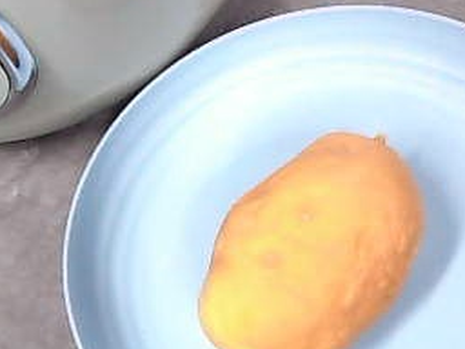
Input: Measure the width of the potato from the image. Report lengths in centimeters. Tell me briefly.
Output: To fit around the potato, the fingers should spread 6.1 cm.
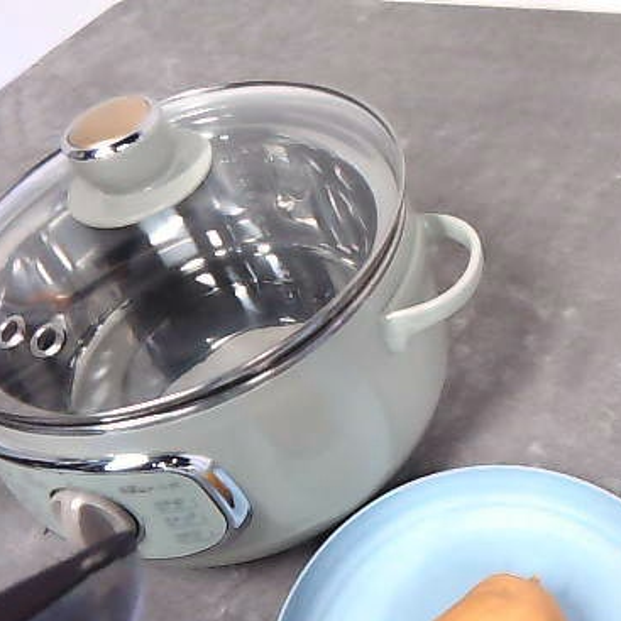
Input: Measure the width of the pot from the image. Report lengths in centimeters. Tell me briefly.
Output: To fit around the pot, the fingers should spread 24.2 cm.
